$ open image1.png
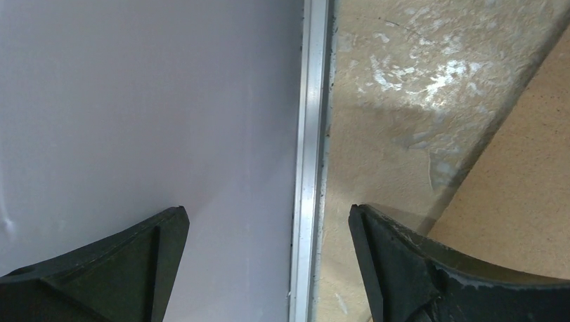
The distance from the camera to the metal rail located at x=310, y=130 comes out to 0.163 metres.
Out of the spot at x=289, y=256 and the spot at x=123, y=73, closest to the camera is the spot at x=123, y=73.
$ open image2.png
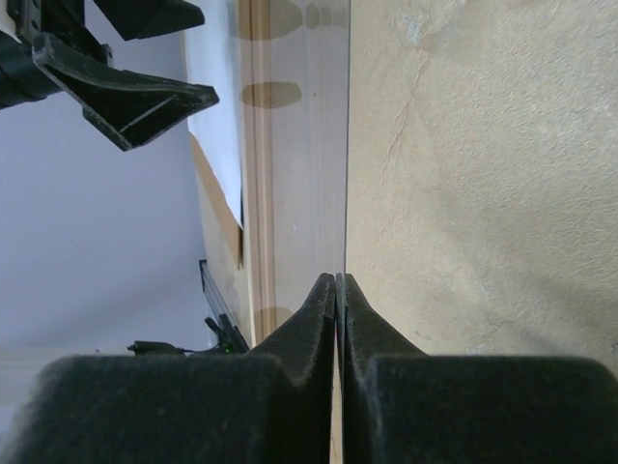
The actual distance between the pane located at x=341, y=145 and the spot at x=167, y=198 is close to 0.621 metres.
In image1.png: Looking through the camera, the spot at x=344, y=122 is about 0.151 metres away.
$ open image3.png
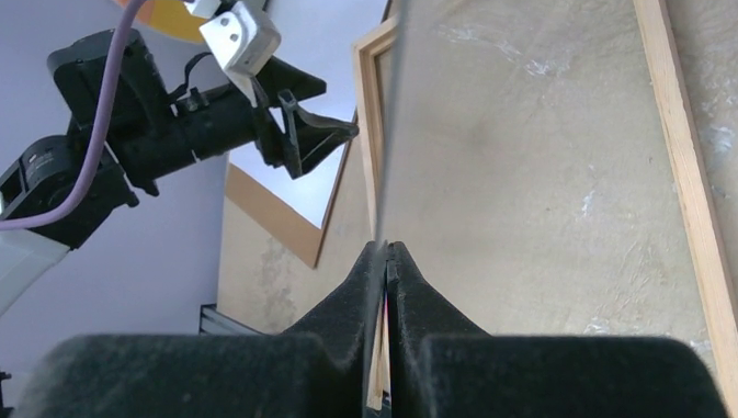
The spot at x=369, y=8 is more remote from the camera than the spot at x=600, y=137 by 0.219 metres.
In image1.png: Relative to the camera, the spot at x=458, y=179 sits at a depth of 0.129 metres.
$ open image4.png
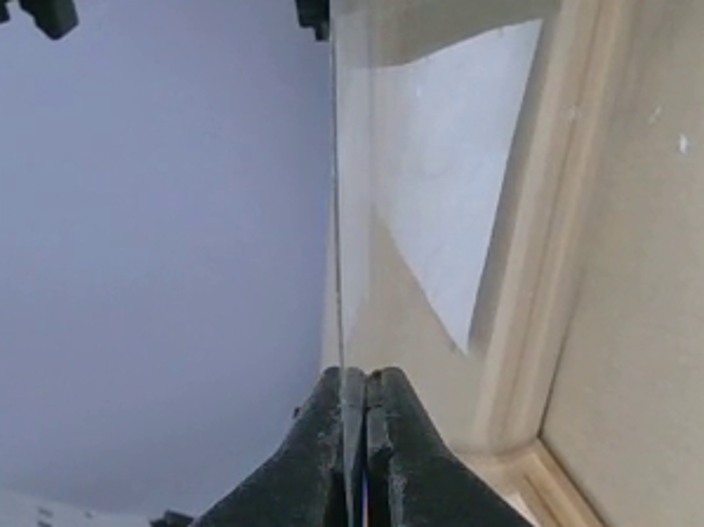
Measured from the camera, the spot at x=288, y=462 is 0.104 metres away.
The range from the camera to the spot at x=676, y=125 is 0.339 metres.
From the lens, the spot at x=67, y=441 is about 0.822 metres away.
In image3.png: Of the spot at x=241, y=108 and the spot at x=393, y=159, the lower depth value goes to the spot at x=241, y=108.
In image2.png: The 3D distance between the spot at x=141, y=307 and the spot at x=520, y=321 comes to 0.818 metres.
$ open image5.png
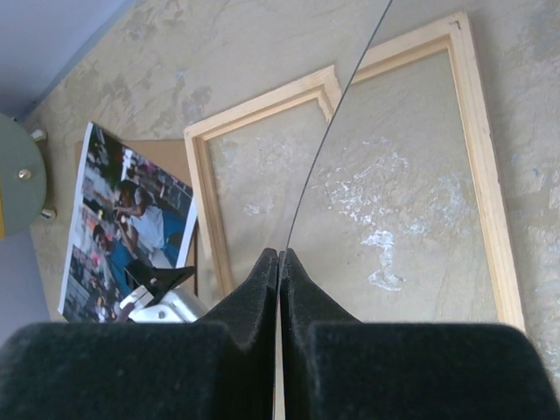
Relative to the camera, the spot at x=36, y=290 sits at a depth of 0.826 metres.
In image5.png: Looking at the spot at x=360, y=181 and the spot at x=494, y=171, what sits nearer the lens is the spot at x=494, y=171.
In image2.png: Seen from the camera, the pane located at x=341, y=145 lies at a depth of 0.232 metres.
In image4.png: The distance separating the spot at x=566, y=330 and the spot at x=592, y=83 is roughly 0.098 metres.
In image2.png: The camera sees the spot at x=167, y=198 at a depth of 0.788 metres.
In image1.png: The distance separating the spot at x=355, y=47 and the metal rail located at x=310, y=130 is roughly 0.047 metres.
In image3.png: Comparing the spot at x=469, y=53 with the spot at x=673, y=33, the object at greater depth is the spot at x=469, y=53.
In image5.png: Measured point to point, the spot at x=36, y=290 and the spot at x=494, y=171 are 0.903 metres apart.
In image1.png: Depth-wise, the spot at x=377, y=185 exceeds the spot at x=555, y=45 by 0.046 metres.
